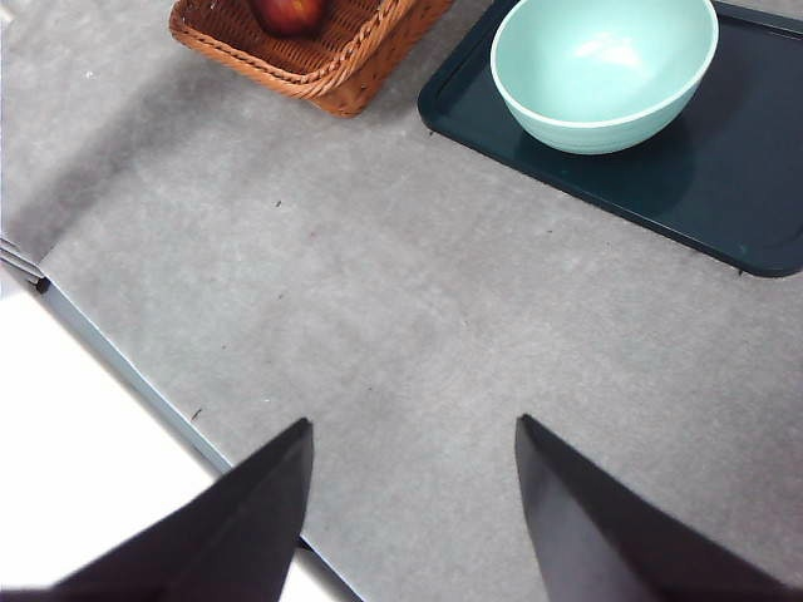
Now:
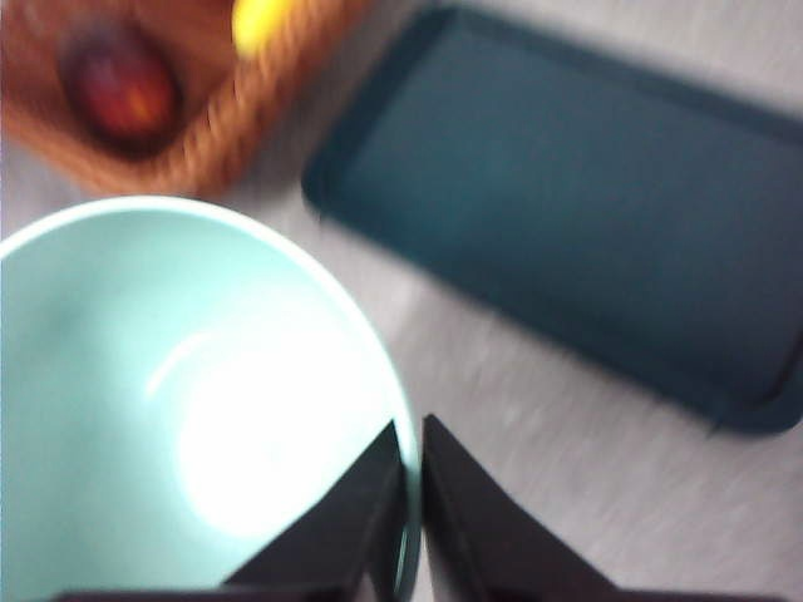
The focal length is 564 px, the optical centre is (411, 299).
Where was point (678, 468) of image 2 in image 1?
[708, 296]
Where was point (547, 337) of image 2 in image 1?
[605, 203]
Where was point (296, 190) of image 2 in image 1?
[412, 113]
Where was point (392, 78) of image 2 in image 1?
[493, 28]
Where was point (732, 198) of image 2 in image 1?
[767, 100]
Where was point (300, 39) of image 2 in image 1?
out of view
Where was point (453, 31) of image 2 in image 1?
out of view
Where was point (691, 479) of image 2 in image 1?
[719, 304]
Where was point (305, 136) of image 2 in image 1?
[422, 72]
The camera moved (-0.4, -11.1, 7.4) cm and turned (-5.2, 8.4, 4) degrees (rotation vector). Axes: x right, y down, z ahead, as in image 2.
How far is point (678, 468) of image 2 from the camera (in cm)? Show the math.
Match in image 1: (708, 296)
Lens distortion: small
Without the rotation = (708, 296) rotated by (5.2, -8.4, -4) degrees = (608, 230)
Parallax in y = 230 - 468 = -238 px
Pixels from centre = 230 - 299 = -69 px
Depth = (focal length · move down - pixels from centre · move ahead) / parallax = (564 · (-11.1) - (-69) · 7.4) / (-238) = (-6260.4 - (-510.6)) / (-238) = -5749.8 / (-238) = 24.2 cm
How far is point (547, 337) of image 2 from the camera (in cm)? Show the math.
Match in image 1: (605, 203)
Lens distortion: small
Without the rotation = (605, 203) rotated by (5.2, -8.4, -4) degrees = (511, 144)
Parallax in y = 144 - 337 = -193 px
Pixels from centre = 144 - 299 = -155 px
Depth = (focal length · move down - pixels from centre · move ahead) / parallax = (564 · (-11.1) - (-155) · 7.4) / (-193) = (-6260.4 - (-1147)) / (-193) = -5113.4 / (-193) = 26.5 cm
